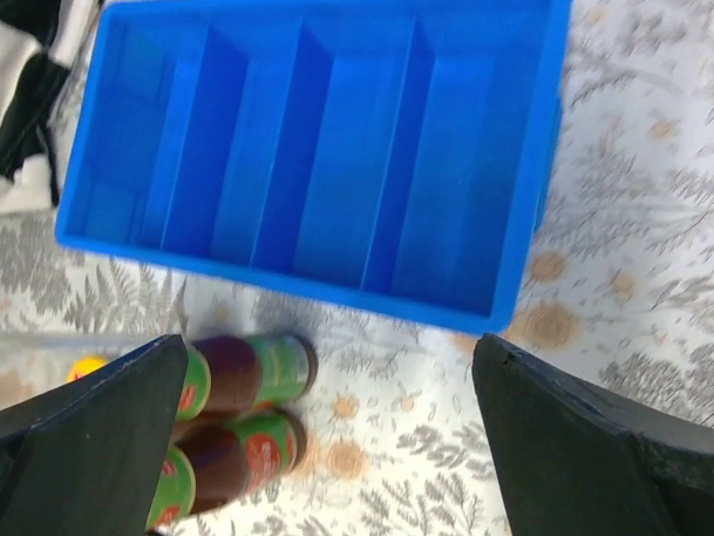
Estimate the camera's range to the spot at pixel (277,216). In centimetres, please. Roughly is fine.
37 centimetres
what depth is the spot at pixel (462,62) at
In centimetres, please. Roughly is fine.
37 centimetres
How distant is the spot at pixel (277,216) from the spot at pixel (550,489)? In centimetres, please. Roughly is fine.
30 centimetres
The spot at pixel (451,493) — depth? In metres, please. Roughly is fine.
0.34 metres
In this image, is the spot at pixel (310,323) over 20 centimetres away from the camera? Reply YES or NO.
YES
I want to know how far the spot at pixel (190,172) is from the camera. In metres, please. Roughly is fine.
0.39 metres
